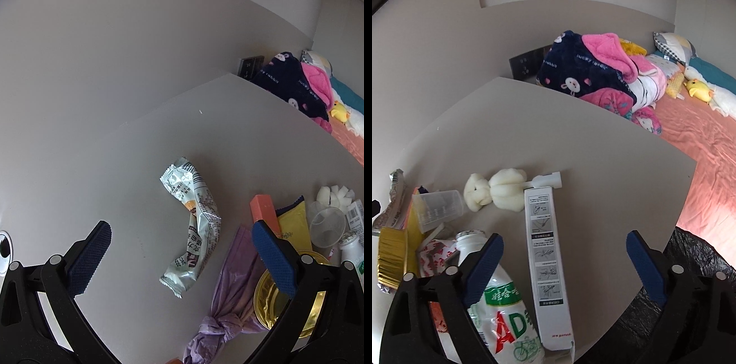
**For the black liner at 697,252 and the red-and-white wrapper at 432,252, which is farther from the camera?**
the black liner

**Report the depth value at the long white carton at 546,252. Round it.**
~13 centimeters

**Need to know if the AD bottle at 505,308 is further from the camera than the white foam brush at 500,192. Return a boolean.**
false

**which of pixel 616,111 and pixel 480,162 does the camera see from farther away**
pixel 616,111

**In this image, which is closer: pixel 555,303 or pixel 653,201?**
pixel 555,303

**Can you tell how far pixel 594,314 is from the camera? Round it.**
~12 centimeters

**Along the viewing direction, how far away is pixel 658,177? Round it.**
~18 centimeters

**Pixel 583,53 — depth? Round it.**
~34 centimeters

